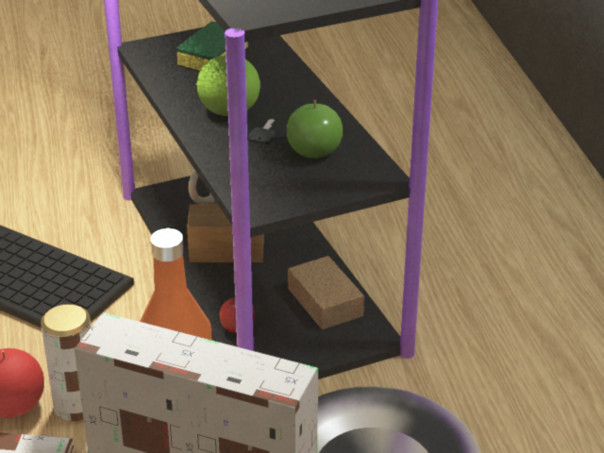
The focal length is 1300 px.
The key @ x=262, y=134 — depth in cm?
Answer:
151 centimeters
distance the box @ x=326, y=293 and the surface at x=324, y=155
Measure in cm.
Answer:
21 centimeters
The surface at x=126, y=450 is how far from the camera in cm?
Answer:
119 centimeters
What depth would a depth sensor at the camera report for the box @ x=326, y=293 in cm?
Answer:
159 centimeters
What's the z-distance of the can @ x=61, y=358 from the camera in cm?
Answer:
141 centimeters
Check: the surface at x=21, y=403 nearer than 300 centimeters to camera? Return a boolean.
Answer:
true
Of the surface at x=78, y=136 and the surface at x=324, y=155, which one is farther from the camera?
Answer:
the surface at x=78, y=136
